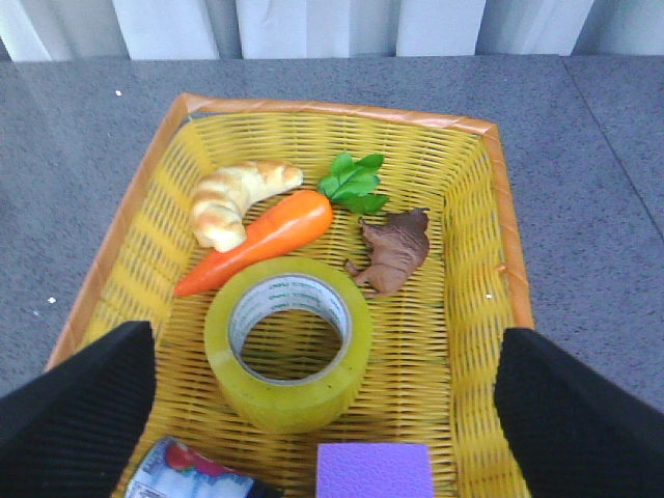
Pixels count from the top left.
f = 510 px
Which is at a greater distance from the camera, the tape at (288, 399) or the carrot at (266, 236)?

carrot

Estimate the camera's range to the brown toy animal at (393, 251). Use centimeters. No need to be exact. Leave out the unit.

41

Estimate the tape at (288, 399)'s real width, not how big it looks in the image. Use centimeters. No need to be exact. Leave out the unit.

11

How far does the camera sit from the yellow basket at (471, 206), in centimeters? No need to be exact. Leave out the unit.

42

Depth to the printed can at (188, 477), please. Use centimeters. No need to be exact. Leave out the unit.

28

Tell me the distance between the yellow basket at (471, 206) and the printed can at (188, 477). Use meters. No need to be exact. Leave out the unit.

0.29

